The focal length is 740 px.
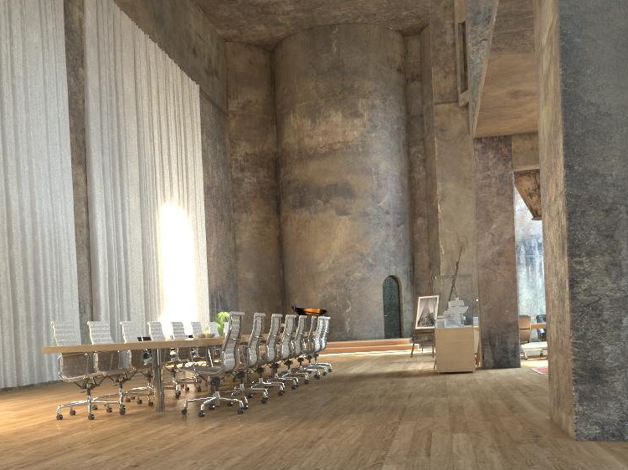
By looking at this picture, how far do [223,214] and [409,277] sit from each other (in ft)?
23.6

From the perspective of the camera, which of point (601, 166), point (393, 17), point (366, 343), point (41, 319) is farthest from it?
point (393, 17)

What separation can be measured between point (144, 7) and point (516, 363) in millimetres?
14020

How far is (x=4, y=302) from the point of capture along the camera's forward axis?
39.9ft

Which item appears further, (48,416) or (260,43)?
(260,43)

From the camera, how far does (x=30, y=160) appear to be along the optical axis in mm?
13485

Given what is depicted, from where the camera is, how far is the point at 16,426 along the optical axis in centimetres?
682

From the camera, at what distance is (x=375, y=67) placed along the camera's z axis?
27.5m

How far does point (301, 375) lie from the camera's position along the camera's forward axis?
35.3 feet

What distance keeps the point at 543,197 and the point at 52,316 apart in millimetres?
10415

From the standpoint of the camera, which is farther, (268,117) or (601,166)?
(268,117)

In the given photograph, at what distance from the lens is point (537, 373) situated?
10.7 meters

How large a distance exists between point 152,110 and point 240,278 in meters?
9.01

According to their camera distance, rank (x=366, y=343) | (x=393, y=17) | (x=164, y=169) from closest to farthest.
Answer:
(x=164, y=169)
(x=366, y=343)
(x=393, y=17)

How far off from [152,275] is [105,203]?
9.60ft

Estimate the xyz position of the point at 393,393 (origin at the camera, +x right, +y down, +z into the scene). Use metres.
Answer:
(0.94, 1.87, 8.58)

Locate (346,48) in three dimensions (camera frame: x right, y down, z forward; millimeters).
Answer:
(1114, -6487, 27361)

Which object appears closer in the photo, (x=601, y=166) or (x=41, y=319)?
(x=601, y=166)

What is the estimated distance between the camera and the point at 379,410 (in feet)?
22.7

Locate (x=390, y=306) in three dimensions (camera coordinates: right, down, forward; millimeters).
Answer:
(2786, 2602, 26792)

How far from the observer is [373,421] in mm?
6070

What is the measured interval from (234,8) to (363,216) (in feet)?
26.7

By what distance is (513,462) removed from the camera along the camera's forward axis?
4066 mm
